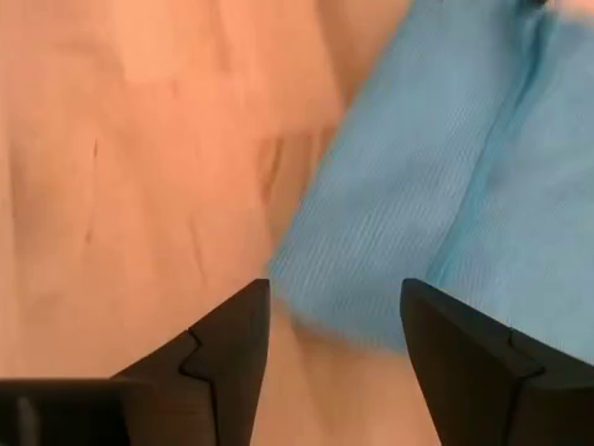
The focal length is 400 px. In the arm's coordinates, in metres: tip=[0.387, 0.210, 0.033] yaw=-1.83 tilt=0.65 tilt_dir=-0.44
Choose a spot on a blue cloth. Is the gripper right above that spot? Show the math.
Blue cloth: at (509, 185)
Going straight down, the gripper lands at: (318, 305)
Error right in the picture ≈ 0.095 m
Error up in the picture ≈ 0.058 m
Picture right, in the arm's axes = (cos(yaw), sin(yaw)) = (cos(-1.83), sin(-1.83)) = (-0.256, -0.967)
Picture up, in the arm's axes = (-sin(yaw), cos(yaw)) = (0.967, -0.256)
Move = error right × picture right + error up × picture up = 0.095 × (-0.256, -0.967) + 0.058 × (0.967, -0.256) = (0.032, -0.107) m
New position = tip + move = (0.387, 0.210) + (0.032, -0.107) = (0.419, 0.103) m
Length of the move = √(0.032² + (-0.107)²) = 0.112 m
Lined up (within 0.02 m)? 0.112 ≥ 0.02, so no
